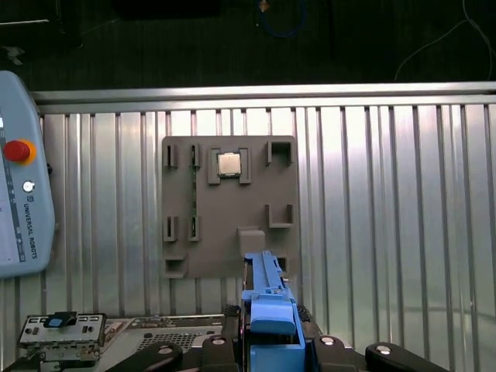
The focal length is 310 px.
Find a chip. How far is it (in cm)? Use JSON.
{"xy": [229, 164], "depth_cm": 46.0}
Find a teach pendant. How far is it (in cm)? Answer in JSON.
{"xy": [23, 201], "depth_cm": 43.3}
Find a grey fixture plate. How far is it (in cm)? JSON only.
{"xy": [229, 204], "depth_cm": 46.8}
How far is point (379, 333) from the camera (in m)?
0.480
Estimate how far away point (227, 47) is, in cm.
130.3
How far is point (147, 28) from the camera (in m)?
1.293
